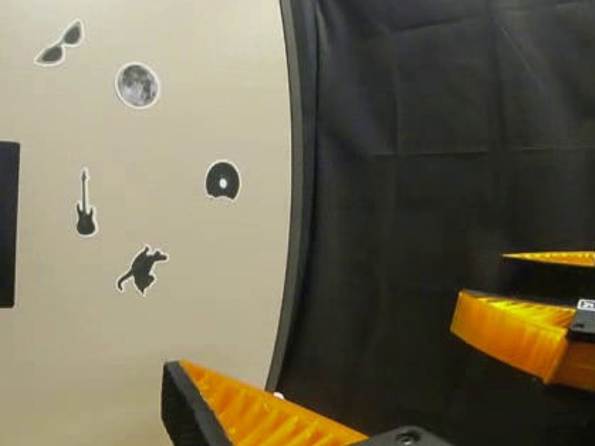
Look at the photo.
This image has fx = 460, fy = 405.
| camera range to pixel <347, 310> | 53.2 in |
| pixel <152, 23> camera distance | 16.1 in |
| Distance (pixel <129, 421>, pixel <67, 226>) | 10.4 in |
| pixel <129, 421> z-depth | 17.5 in |
